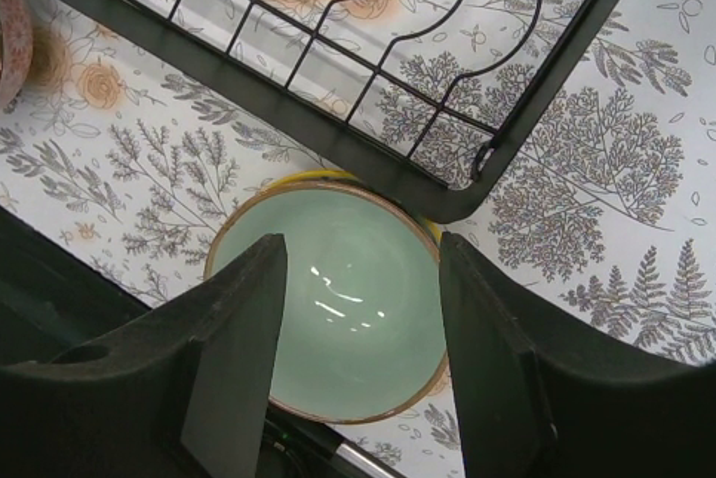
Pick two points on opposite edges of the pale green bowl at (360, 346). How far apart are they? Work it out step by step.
Physical size ≈ 11.8 cm
Edges: (286, 185), (397, 411)
Size in pixels = √((397 − 286)² + (411 − 185)²) = 252 px
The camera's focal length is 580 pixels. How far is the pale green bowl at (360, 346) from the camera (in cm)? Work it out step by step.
Distance from the camera = focal length × physical size / size in pixels = 580 × 11.8 / 252 = 27.2 cm
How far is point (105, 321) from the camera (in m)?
0.392
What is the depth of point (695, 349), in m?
0.304
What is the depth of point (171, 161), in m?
0.349
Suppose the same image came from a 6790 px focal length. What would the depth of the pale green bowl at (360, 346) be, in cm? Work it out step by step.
Distance from the camera = focal length × physical size / size in pixels = 6790 × 11.8 / 252 = 317.9 cm
